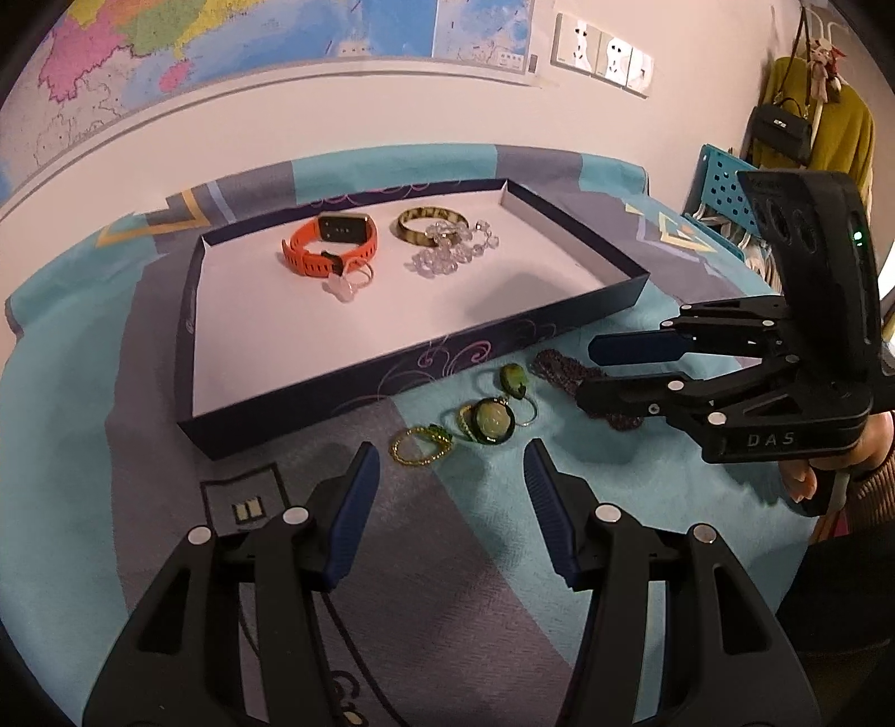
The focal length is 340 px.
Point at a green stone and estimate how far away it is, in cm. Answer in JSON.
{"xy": [492, 418], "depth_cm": 15.4}
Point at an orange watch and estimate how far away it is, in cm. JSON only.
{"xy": [346, 228], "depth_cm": 24.2}
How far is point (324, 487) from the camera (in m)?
0.089
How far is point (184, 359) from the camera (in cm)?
13.1
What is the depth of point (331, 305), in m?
0.201
